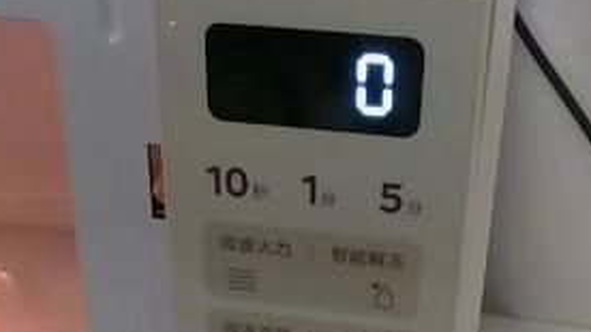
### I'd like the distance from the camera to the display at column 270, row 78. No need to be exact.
21 cm

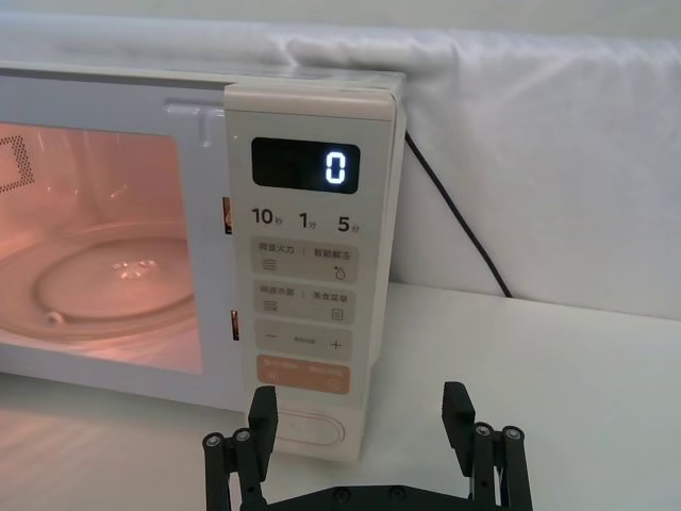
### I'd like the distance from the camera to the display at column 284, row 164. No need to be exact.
21 cm

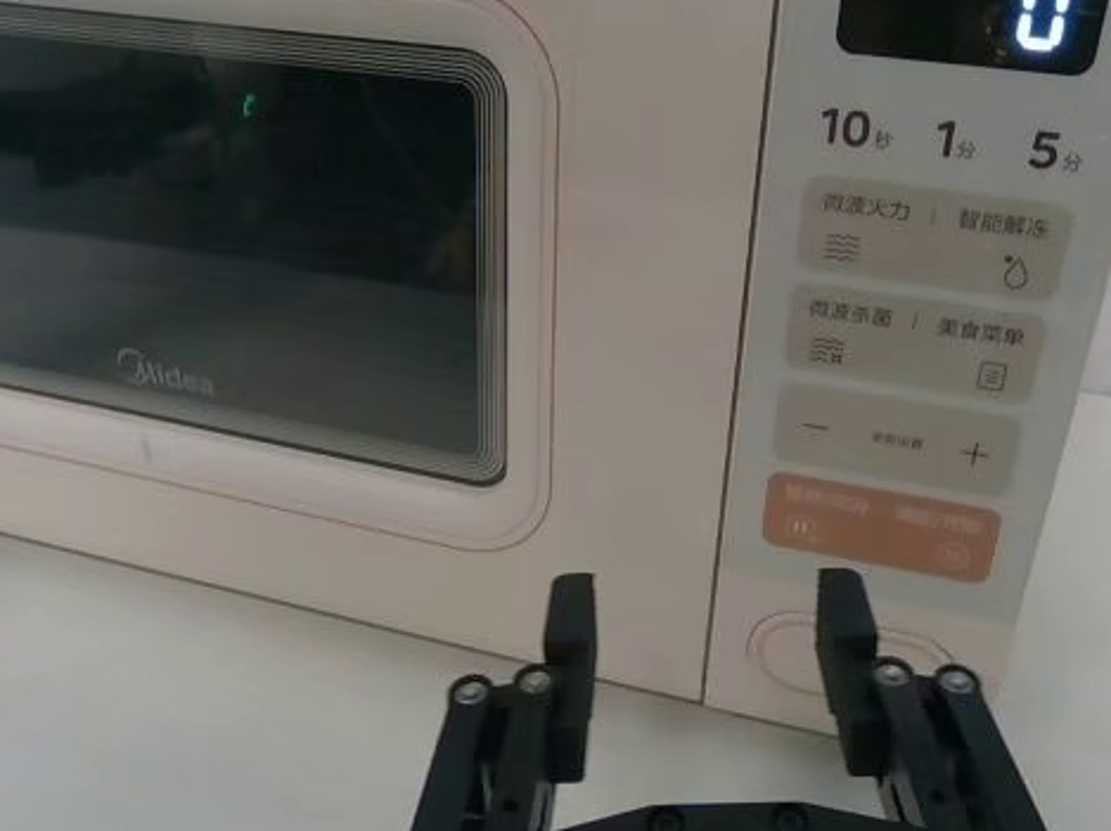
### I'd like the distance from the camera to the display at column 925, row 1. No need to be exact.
20 cm

